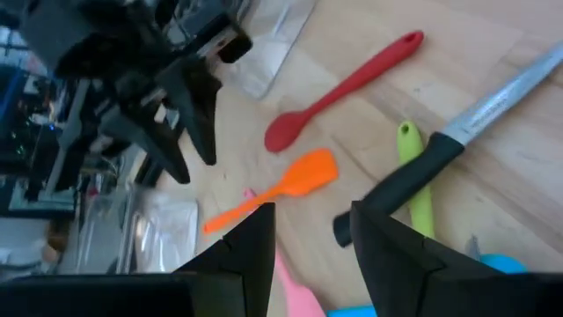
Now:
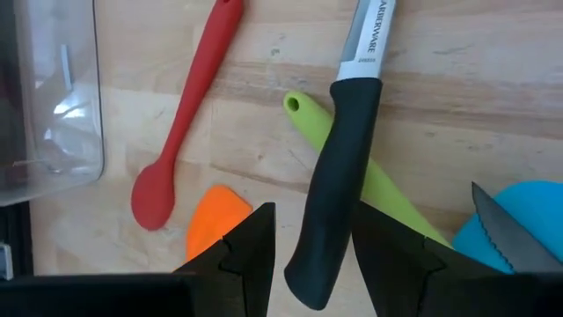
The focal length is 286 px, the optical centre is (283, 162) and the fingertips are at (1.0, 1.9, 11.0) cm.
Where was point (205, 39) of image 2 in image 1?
[377, 58]
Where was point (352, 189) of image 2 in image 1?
[402, 198]
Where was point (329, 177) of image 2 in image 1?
[392, 181]
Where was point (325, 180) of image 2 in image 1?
[389, 181]
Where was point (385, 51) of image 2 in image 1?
[481, 132]
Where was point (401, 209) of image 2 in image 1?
[422, 227]
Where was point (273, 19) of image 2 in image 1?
[429, 70]
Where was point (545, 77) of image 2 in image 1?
out of view
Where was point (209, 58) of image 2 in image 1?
[373, 71]
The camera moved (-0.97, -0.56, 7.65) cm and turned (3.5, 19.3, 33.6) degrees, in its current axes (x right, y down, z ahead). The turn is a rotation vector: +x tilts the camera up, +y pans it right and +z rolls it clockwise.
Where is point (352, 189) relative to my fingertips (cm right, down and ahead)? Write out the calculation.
Same point in image 1: (402, 198)
Lens distortion: small
Without the rotation = (402, 198) rotated by (-3.5, -19.3, -33.6) degrees = (309, 171)
Shift in x = 309 - 352 = -43 px
Pixels from centre = 309 - 283 = 26 px
Depth = (focal length × move right - pixels from centre × move ahead) / shift = (286 × (-0.97) - 26 × 7.65) / (-43) = (-277.42 - 198.9) / (-43) = -476.32 / (-43) = 11.1 cm
Right of the camera = (x - centre x) × depth / focal length = (352 - 283) × 11.1 / 286 = 2.7 cm
Down from the camera = (y - centre y) × depth / focal length = (189 - 162) × 11.1 / 286 = 1.0 cm
From the fingertips = (right, down, depth) - fingertips = (2.7, 1.0, 11.1) - (1.0, 1.9, 11.0) = (1.7, -0.9, 0.1) cm
Is that point where the fingertips would close? yes
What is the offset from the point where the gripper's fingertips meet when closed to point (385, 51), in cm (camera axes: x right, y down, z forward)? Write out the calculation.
Same point in image 1: (481, 132)
Lens distortion: small
Without the rotation = (481, 132) rotated by (-3.5, -19.3, -33.6) degrees = (329, 87)
Shift in x = 329 - 385 = -56 px
Pixels from centre = 329 - 283 = 46 px
Depth = (focal length × move right - pixels from centre × move ahead) / shift = (286 × (-0.97) - 46 × 7.65) / (-56) = (-277.42 - 351.9) / (-56) = -629.32 / (-56) = 11.2 cm
Right of the camera = (x - centre x) × depth / focal length = (385 - 283) × 11.2 / 286 = 4.0 cm
Down from the camera = (y - centre y) × depth / focal length = (51 - 162) × 11.2 / 286 = -4.3 cm
From the fingertips = (right, down, depth) - fingertips = (4.0, -4.3, 11.2) - (1.0, 1.9, 11.0) = (3.0, -6.2, 0.2) cm
Is that point where the fingertips would close? no
